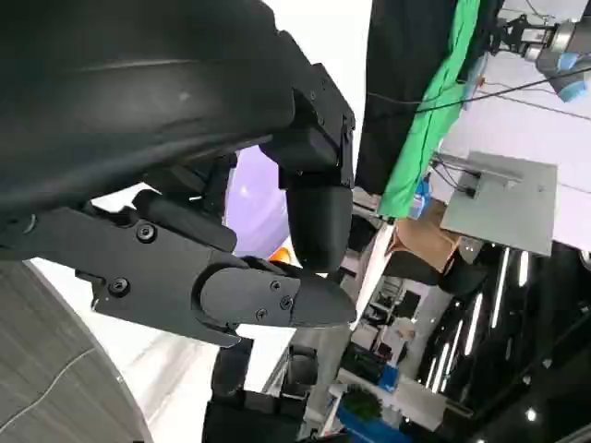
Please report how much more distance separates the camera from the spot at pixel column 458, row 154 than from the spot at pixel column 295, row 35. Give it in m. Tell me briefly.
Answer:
1.88 m.
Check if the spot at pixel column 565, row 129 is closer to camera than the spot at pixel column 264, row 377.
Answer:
No
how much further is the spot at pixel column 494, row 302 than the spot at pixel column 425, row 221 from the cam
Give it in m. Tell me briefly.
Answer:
3.72 m more distance.
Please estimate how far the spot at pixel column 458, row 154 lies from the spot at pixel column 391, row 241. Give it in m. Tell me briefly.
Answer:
1.17 m or so.
